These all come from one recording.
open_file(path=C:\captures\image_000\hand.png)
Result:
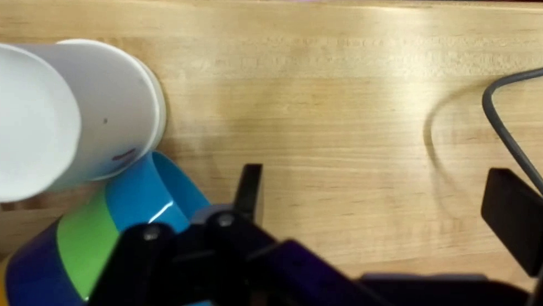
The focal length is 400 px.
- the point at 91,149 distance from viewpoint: 0.172 metres
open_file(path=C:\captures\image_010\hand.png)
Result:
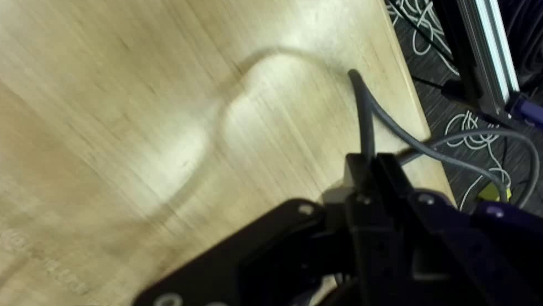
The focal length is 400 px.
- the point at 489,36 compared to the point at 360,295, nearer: The point at 360,295
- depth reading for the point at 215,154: 0.226 metres
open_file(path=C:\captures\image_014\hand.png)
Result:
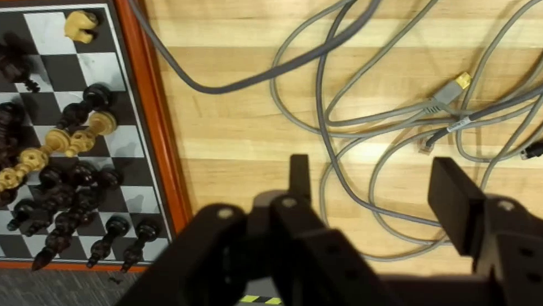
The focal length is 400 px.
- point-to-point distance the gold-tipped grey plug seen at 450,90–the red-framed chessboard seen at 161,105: 0.289 metres
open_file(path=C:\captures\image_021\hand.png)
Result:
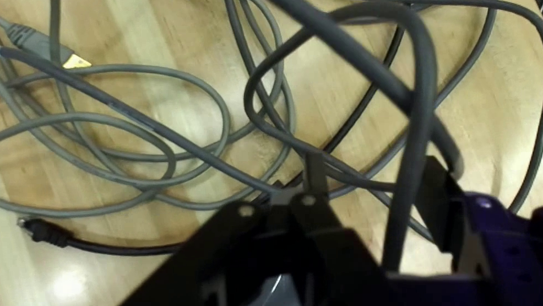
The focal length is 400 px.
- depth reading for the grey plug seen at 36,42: 0.275 metres
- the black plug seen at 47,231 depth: 0.268 metres
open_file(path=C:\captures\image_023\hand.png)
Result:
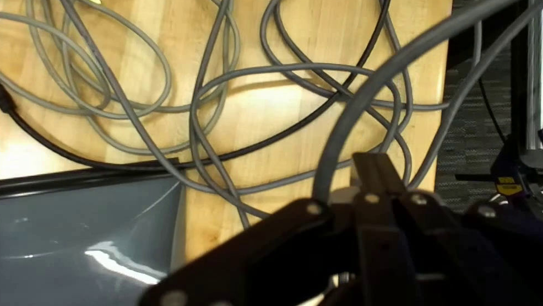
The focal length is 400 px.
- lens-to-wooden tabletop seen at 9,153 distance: 0.350 metres
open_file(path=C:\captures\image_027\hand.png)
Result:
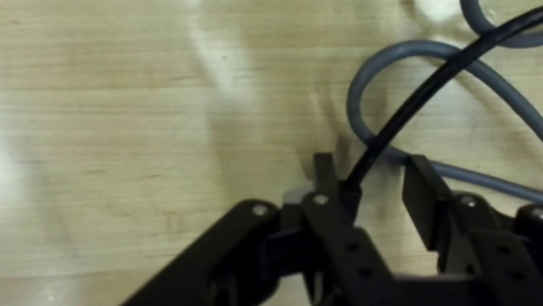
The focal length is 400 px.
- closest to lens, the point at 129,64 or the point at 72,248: The point at 129,64
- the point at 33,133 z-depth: 0.171 metres
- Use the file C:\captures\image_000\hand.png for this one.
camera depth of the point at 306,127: 0.272 metres
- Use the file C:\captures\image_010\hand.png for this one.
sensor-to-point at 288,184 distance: 0.253 metres
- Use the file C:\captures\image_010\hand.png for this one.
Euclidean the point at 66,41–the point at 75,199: 0.076 metres
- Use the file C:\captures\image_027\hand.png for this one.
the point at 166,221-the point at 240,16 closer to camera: The point at 240,16
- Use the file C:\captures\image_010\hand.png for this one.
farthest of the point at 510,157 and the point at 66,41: The point at 510,157
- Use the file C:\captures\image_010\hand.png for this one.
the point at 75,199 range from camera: 0.205 metres
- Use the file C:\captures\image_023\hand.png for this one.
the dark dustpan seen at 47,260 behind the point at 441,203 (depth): 0.218 metres
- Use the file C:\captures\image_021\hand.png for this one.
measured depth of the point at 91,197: 0.279 metres
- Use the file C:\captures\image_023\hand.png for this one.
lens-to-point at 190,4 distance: 0.362 metres
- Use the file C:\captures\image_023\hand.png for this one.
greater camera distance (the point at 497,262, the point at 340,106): The point at 340,106
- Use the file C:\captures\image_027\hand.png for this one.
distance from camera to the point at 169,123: 0.170 metres
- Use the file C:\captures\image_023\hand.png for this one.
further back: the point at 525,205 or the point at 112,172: The point at 525,205
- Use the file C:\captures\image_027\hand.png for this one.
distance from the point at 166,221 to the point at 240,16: 0.094 metres
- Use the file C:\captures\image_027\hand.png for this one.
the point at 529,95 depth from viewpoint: 0.168 metres
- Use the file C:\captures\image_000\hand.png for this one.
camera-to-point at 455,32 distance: 0.273 metres
